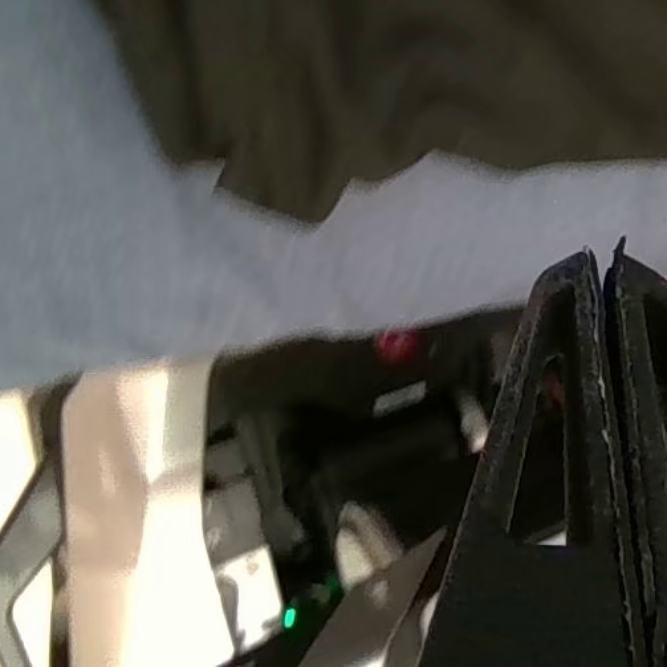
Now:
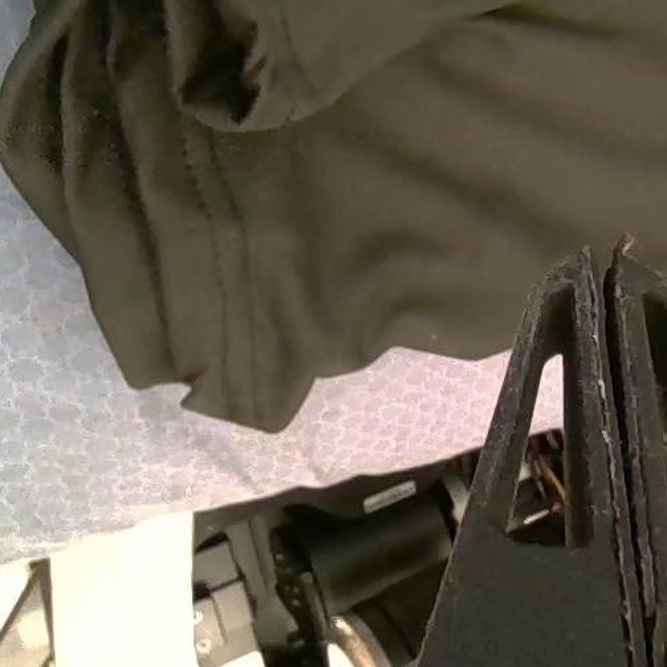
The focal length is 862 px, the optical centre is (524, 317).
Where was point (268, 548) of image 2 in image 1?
[276, 449]
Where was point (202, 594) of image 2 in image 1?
[212, 486]
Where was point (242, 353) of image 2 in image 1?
[272, 128]
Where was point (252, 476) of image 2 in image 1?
[280, 300]
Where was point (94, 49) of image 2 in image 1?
out of view
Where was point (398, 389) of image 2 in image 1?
[429, 207]
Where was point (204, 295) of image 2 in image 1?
[237, 58]
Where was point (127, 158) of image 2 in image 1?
out of view
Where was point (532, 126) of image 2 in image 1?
out of view
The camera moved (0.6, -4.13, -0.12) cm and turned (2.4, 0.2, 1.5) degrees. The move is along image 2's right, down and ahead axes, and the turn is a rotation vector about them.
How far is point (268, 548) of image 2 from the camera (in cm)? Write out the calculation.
Match in image 1: (276, 449)
Lens distortion: small
With the camera's turn undone = (276, 449) rotated by (-2.4, -0.2, -1.5) degrees = (275, 493)
Shift in y = 493 − 548 = -55 px
Pixels from centre = 493 − 317 = 176 px
Depth = (focal length × move down − pixels from centre × move ahead) / shift = (862 × (-4.13) − 176 × (-0.12)) / (-55) = (-3560.06 − (-21.12)) / (-55) = -3538.94 / (-55) = 64.3 cm
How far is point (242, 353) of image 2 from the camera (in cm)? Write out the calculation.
Match in image 1: (272, 128)
Lens distortion: small
With the camera's turn undone = (272, 128) rotated by (-2.4, -0.2, -1.5) degrees = (266, 172)
Shift in y = 172 − 353 = -181 px
Pixels from centre = 172 − 317 = -145 px
Depth = (focal length × move down − pixels from centre × move ahead) / shift = (862 × (-4.13) − (-145) × (-0.12)) / (-181) = (-3560.06 − 17.4) / (-181) = -3577.46 / (-181) = 19.8 cm
